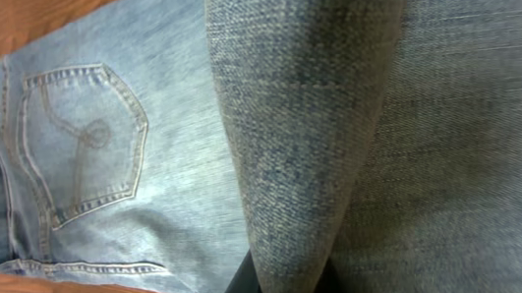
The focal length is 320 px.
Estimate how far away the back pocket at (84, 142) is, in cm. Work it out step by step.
True size ≈ 12.8 cm
Edge pixels: (54, 71), (110, 202)
Size in the image = √((110 - 54)² + (202 - 71)²) = 142 px
Depth = focal length × true size / size in the image = 320 × 12.8 / 142 = 28.8 cm
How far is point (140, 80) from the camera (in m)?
0.247
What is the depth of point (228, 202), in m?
0.233
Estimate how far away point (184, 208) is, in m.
0.250
